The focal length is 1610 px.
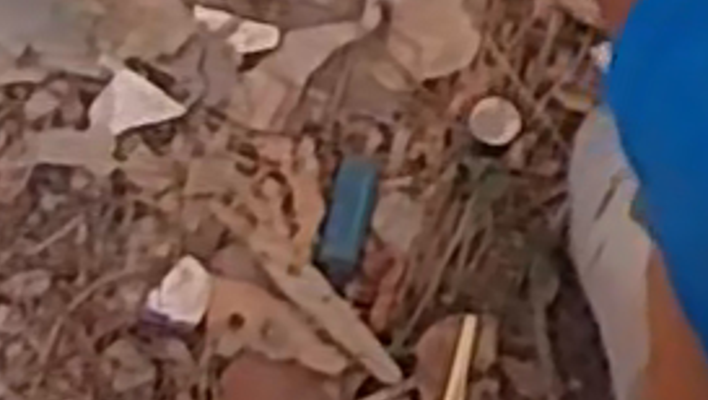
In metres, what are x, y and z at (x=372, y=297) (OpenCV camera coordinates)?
(0.010, 0.055, 0.918)

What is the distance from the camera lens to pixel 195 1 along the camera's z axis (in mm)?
962

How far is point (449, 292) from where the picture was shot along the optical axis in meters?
0.916

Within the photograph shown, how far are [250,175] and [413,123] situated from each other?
10.0cm

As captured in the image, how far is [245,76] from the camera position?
0.951 meters

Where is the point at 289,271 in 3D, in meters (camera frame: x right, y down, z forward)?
(-0.037, 0.041, 0.916)

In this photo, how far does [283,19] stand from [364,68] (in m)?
0.057

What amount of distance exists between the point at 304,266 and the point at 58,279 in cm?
14.8

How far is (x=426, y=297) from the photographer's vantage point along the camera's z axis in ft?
3.003

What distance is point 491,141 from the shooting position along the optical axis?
90.9 cm

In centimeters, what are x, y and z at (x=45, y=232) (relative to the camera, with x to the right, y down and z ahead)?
(-18.3, 1.9, 95.6)

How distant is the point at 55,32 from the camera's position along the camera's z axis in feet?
3.180

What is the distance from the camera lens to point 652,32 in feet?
1.290

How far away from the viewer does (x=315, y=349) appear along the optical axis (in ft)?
2.992

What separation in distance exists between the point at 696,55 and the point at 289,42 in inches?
23.12

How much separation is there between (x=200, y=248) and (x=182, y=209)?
0.026 meters

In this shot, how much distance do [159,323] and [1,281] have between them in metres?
0.101

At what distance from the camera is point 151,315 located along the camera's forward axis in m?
0.929
